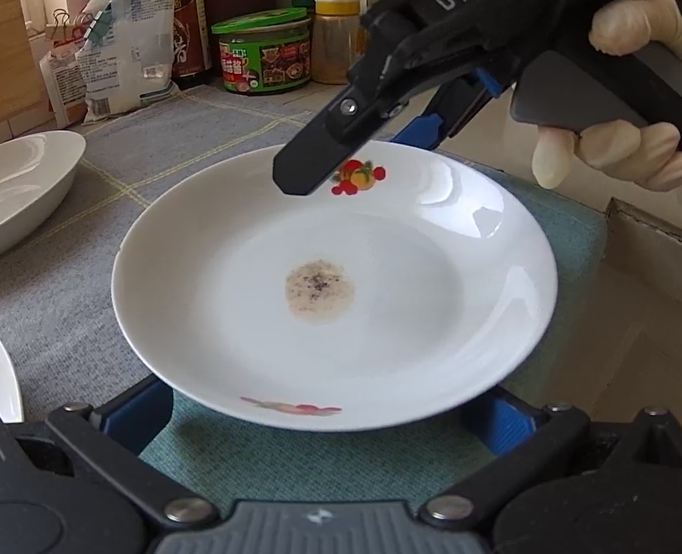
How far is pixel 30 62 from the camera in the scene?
31.0 centimetres

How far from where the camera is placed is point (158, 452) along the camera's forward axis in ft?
0.460

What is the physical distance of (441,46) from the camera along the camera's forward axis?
0.110 meters

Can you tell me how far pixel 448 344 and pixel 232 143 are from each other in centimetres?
24.4

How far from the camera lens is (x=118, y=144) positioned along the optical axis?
0.346m

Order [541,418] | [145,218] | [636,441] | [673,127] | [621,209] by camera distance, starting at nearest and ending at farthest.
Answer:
[636,441]
[541,418]
[673,127]
[145,218]
[621,209]

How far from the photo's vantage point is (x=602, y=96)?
0.152 meters

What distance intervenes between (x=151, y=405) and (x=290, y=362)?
5.7cm

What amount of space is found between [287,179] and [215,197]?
83mm

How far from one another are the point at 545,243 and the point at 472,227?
45 millimetres

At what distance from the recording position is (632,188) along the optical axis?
29.5 cm

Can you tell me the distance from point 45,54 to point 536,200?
52.8 cm

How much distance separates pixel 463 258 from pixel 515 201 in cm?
3.7

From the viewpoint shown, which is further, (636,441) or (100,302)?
(100,302)

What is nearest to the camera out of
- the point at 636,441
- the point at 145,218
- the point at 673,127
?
the point at 636,441

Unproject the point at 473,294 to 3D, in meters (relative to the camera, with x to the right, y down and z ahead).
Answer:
(0.057, 0.008, 0.187)

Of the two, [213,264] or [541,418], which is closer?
[541,418]

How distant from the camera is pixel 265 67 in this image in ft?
1.338

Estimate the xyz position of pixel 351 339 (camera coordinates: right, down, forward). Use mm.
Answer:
(4, 25, 175)

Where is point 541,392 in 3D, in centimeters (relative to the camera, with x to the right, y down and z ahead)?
(8.1, 4.6, 16.4)

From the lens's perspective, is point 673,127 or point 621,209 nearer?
point 673,127

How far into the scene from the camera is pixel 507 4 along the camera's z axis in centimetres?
11.0

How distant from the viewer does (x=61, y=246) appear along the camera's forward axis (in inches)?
9.20
